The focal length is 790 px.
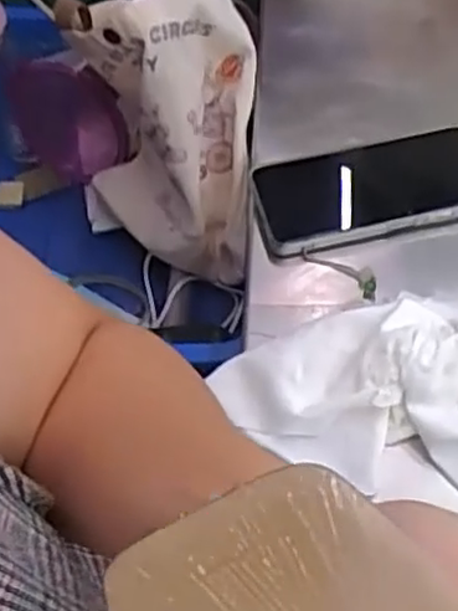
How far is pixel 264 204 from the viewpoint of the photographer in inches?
22.34

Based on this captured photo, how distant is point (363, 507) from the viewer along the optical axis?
0.581 feet

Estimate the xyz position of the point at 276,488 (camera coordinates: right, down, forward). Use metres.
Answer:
(0.011, 0.043, 0.181)

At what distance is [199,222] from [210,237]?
50 millimetres

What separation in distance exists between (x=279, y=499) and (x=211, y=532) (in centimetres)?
1.8

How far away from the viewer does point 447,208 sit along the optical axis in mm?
561

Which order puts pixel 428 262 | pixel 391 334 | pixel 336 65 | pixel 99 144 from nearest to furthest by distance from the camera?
1. pixel 391 334
2. pixel 428 262
3. pixel 336 65
4. pixel 99 144

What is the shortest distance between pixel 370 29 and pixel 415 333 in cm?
34.7

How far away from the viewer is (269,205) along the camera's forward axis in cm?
56.5

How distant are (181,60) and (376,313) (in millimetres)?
233

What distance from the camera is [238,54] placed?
60.8cm

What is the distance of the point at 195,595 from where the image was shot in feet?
0.568

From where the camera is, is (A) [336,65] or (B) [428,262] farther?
(A) [336,65]

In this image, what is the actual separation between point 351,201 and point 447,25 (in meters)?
0.239

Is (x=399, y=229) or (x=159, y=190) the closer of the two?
(x=399, y=229)

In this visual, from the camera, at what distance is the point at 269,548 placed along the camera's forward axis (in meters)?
0.175

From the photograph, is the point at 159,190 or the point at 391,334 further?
the point at 159,190

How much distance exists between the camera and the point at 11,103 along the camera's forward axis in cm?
84.8

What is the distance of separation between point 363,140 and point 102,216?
0.835 ft

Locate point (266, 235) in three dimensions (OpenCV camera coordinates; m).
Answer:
(0.027, -0.046, 0.554)

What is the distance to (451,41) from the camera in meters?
0.693

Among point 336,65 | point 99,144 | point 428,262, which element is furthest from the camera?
point 99,144

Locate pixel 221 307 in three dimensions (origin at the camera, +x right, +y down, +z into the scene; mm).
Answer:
(-5, 4, 723)
